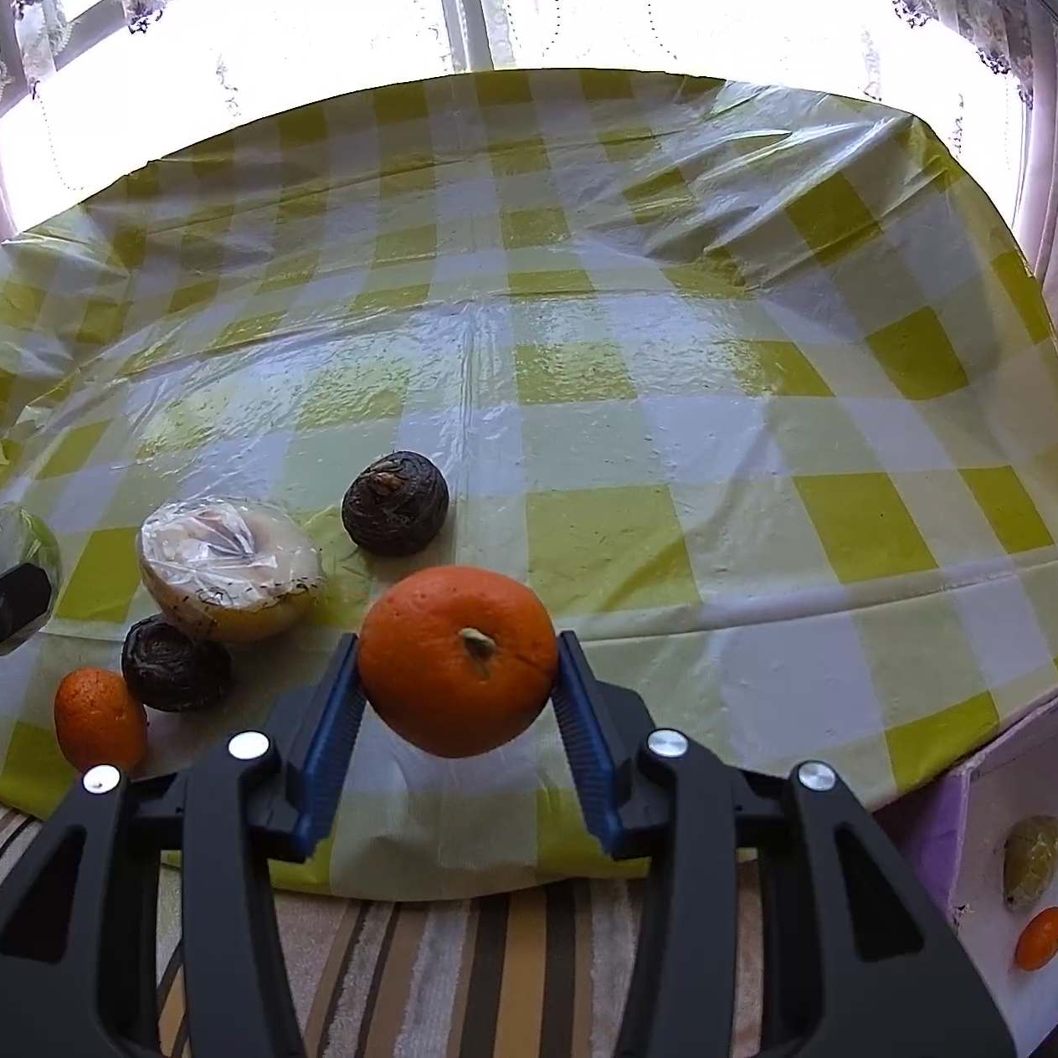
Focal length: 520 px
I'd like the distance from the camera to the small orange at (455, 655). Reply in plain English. Looking through the camera, the small orange at (455, 655) is about 10 centimetres away.
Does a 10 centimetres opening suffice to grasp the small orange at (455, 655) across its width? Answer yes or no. Yes.
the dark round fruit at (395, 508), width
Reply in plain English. Width-wise, the dark round fruit at (395, 508) comes in at 4 centimetres.
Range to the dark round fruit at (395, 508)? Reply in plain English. Looking through the camera, the dark round fruit at (395, 508) is about 18 centimetres away.
